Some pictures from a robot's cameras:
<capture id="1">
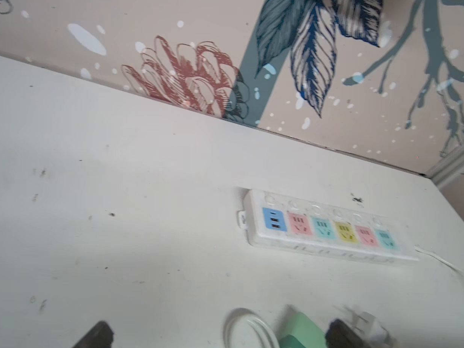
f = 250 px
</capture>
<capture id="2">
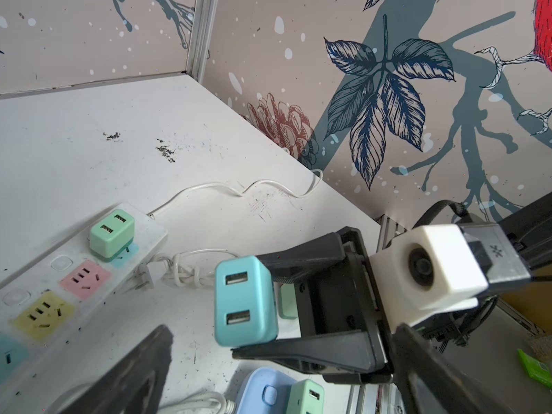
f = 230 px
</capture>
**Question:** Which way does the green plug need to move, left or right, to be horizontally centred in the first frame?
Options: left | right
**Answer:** left

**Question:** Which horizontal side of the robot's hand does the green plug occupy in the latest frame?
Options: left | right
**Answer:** left

